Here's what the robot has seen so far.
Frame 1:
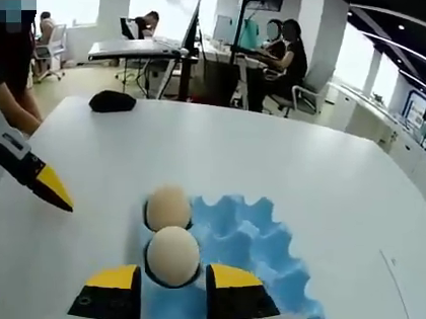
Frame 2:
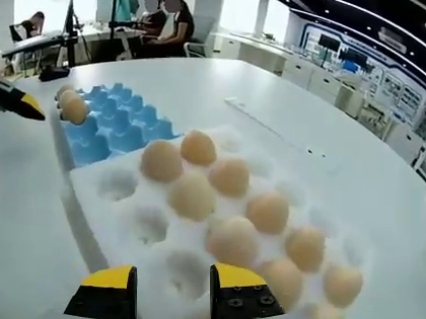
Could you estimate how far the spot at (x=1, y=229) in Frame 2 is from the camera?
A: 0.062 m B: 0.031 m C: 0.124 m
C

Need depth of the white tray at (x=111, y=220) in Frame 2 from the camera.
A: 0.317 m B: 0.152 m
B

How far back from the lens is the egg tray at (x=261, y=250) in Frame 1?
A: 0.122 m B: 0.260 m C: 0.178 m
C

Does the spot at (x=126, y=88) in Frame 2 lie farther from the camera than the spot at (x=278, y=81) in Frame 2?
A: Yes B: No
B

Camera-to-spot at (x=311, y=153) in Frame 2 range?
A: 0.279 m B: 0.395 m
B

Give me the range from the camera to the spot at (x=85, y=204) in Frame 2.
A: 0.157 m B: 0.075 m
A

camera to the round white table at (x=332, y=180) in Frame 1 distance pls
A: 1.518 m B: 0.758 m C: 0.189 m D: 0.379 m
D

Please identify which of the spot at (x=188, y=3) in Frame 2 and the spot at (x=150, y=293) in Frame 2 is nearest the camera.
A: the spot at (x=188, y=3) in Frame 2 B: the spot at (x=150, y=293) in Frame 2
B

